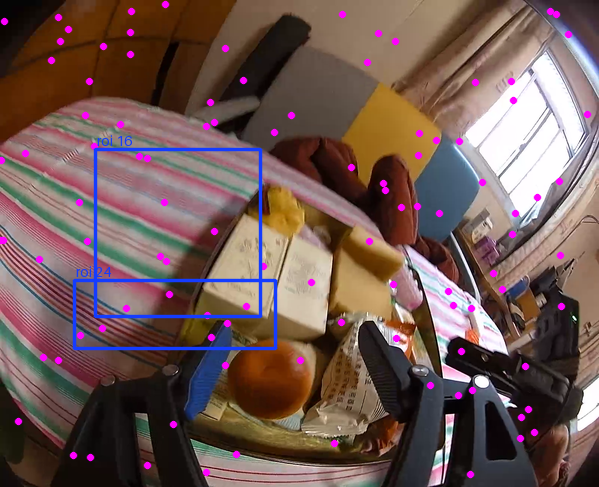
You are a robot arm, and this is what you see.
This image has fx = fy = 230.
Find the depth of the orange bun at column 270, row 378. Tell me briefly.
Approximately 11.3 centimetres.
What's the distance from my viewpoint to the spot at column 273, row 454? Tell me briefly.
Roughly 12.8 centimetres from the viewpoint.
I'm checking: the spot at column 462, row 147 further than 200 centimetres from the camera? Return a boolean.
false
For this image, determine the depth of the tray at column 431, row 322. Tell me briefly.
25.3 centimetres, roughly.
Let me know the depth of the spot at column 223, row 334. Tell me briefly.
Estimated at 10.3 centimetres.
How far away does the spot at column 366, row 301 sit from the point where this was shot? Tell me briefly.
I'd estimate 20.1 centimetres.
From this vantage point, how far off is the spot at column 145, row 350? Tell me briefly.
It's about 13.8 centimetres away.
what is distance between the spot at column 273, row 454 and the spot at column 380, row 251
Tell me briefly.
About 21.9 centimetres.
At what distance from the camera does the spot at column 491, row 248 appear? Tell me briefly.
It's about 112.5 centimetres away.
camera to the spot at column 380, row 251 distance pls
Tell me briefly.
Roughly 23.6 centimetres.
